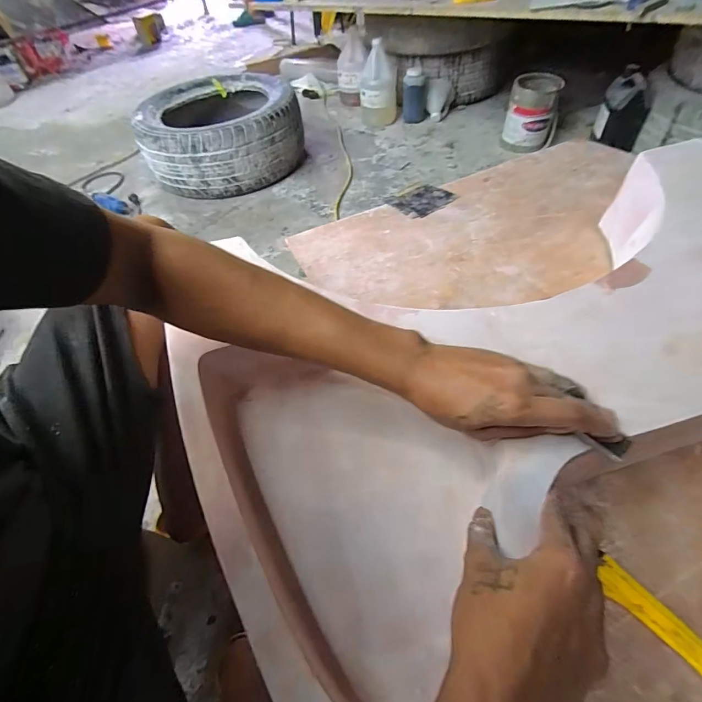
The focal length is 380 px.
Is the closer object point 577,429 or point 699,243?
point 577,429

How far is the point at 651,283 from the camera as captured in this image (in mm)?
418

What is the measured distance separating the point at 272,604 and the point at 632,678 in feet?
1.013

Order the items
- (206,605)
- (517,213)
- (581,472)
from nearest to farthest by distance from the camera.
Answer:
(581,472) < (206,605) < (517,213)

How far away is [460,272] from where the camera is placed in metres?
0.649

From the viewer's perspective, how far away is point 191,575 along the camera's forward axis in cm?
60.7

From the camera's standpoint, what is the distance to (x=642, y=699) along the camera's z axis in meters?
0.307

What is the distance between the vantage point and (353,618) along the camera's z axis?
1.039 ft

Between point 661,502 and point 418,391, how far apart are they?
1.033 ft

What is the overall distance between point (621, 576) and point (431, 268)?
18.87 inches

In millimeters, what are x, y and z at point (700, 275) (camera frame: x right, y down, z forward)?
(382, -82, 417)

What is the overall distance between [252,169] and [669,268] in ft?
4.088

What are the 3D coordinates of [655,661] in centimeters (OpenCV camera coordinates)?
(25.7, 26.2, 32.1)

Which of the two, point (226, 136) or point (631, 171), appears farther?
point (226, 136)

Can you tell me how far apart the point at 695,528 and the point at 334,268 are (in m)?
0.577

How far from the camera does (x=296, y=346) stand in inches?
12.53

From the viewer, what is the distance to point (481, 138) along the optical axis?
1.523 metres

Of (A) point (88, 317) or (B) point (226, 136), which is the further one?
(B) point (226, 136)

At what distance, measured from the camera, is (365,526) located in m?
0.357

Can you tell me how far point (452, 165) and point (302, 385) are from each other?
1304 mm

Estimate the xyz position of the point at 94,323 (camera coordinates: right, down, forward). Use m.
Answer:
(-0.307, -0.033, 0.455)

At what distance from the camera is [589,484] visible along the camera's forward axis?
1.362 feet

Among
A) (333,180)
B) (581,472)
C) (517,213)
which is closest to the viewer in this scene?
(581,472)
